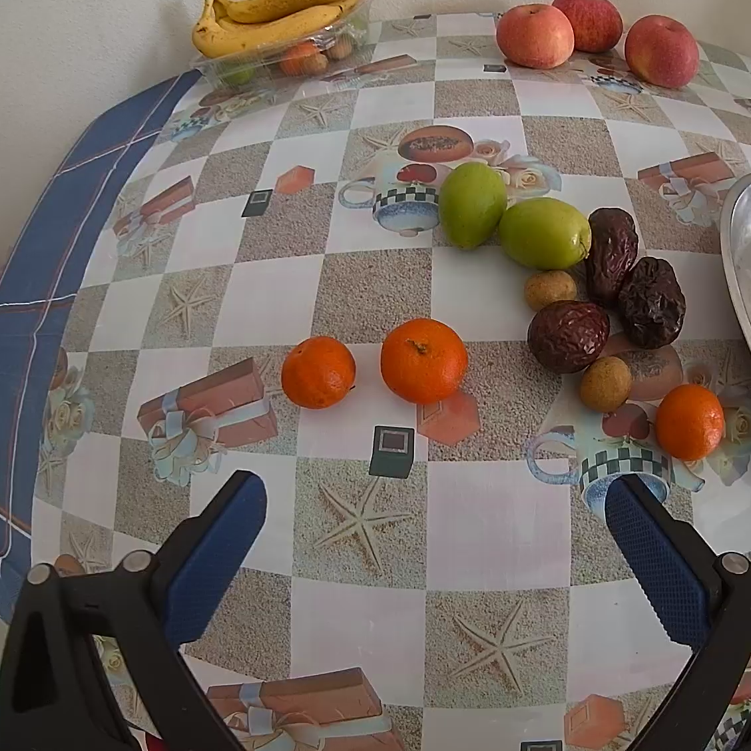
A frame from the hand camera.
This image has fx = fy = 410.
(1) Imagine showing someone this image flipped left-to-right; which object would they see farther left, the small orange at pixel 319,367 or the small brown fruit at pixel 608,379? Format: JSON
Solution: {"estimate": "the small brown fruit"}
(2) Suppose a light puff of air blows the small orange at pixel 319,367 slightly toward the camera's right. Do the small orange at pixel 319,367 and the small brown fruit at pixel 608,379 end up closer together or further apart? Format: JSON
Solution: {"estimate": "closer together"}
